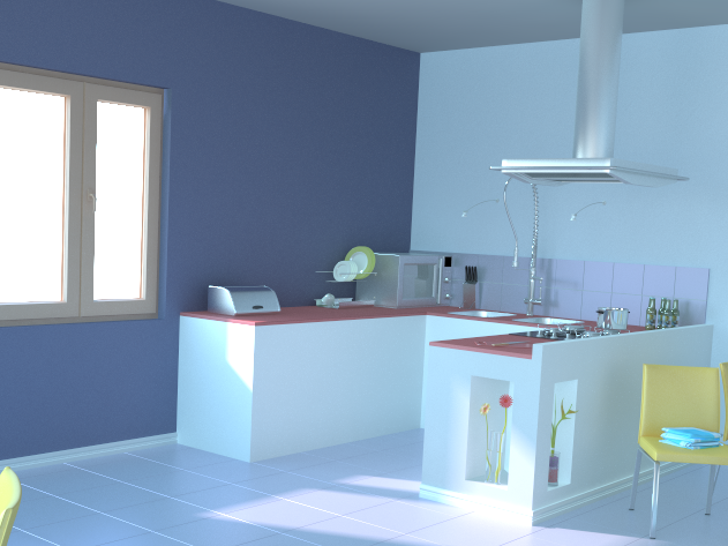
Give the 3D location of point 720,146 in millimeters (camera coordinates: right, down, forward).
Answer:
(2030, -719, 5983)

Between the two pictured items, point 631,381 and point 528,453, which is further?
point 631,381

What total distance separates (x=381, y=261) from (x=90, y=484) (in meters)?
2.65

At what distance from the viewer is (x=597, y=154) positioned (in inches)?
208

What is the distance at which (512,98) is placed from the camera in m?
6.84

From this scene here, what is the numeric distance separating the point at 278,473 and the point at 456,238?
101 inches

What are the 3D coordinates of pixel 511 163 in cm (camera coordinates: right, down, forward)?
(74, -55, 522)

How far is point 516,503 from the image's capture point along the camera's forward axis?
4.55 metres

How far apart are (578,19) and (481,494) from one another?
2.86 m

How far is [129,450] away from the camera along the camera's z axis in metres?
5.49

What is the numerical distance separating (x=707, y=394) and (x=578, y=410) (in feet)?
1.94

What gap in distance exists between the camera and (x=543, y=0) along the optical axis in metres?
5.53

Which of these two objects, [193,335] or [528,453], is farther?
[193,335]

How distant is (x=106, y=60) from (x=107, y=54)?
0.03 m

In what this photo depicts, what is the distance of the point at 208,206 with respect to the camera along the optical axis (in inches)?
230

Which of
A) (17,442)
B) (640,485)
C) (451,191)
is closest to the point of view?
(17,442)

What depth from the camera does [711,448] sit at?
178 inches

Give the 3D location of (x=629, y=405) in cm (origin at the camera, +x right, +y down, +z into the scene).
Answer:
(134, 67, 520)

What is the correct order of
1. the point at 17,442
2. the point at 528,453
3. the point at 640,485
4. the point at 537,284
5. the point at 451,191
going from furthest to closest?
the point at 451,191
the point at 537,284
the point at 640,485
the point at 17,442
the point at 528,453

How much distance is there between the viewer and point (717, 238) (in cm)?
599

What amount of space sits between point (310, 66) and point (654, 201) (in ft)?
7.37

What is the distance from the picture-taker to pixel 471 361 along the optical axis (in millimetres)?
4703

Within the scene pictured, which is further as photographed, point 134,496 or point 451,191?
point 451,191
